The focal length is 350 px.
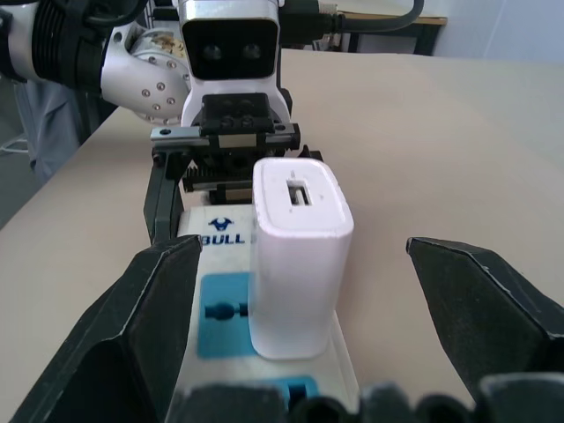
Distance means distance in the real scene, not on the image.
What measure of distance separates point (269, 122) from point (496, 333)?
0.412 ft

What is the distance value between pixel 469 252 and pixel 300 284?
38 millimetres

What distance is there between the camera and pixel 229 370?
0.303 feet

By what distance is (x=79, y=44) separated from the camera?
0.214 m

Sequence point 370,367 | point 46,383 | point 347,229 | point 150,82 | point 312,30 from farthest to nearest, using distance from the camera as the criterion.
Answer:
point 150,82, point 312,30, point 370,367, point 347,229, point 46,383

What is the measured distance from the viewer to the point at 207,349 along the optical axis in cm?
9.7

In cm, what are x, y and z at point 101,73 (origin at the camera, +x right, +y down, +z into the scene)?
(-11.2, -8.8, 22.1)

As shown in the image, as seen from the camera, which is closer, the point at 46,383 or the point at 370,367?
the point at 46,383

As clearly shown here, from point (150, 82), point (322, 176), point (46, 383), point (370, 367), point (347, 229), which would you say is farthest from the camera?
point (150, 82)

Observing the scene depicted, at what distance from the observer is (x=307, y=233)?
0.250 ft

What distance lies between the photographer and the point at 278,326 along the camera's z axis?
0.090 m

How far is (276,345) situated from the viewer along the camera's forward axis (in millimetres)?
94

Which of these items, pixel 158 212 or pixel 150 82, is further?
pixel 150 82

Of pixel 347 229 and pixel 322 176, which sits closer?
pixel 347 229

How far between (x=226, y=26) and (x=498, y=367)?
140 millimetres

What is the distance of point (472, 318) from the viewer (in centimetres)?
7.3

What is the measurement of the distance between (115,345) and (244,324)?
53mm

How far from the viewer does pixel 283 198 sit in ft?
0.287

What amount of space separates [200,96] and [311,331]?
12.7cm

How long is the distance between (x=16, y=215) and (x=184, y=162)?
0.115 meters

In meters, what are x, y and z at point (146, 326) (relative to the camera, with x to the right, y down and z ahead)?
(-0.024, 0.021, 0.063)

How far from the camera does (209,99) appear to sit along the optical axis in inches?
6.60

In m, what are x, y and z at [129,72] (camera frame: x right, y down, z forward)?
(-0.092, -0.087, 0.217)
